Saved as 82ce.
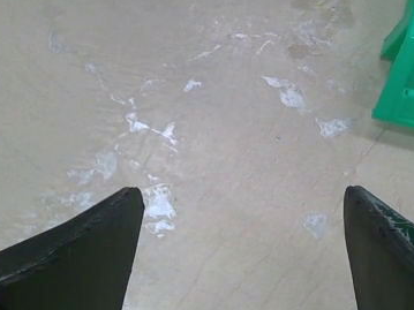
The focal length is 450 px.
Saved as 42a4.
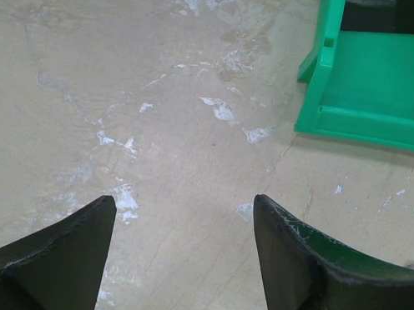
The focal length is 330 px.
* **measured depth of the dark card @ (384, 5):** 29.5 centimeters
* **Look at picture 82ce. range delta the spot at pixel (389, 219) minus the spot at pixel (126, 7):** -23.5 centimeters
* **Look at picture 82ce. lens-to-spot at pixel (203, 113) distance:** 32.7 centimeters
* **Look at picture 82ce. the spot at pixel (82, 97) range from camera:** 34.0 centimeters
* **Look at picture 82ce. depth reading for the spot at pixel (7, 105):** 34.6 centimeters
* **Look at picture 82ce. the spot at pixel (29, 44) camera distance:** 34.8 centimeters
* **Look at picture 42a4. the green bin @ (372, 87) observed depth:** 29.4 centimeters
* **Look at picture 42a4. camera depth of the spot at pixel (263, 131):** 29.8 centimeters
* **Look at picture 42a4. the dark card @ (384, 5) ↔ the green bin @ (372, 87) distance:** 7.7 centimeters
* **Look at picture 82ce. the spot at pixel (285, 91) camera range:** 32.1 centimeters
